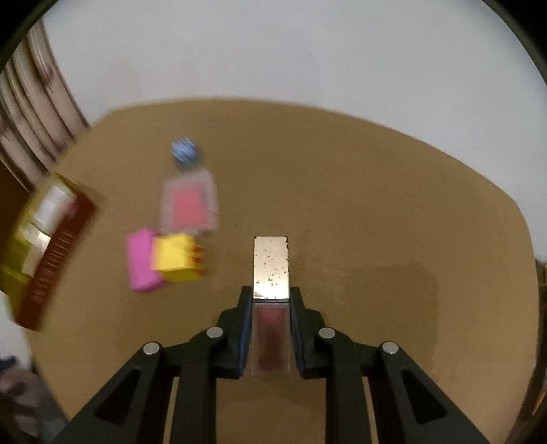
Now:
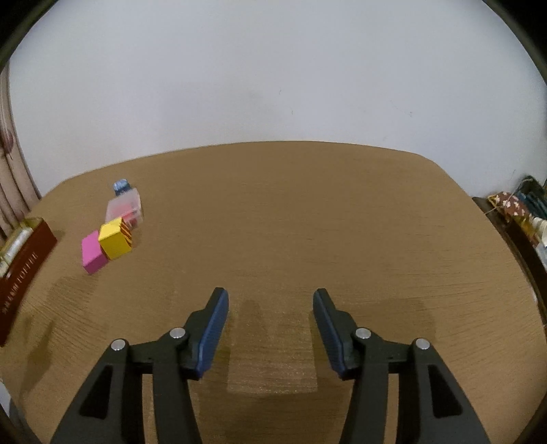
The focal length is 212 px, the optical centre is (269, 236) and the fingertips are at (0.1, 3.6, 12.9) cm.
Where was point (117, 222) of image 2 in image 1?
[186, 245]
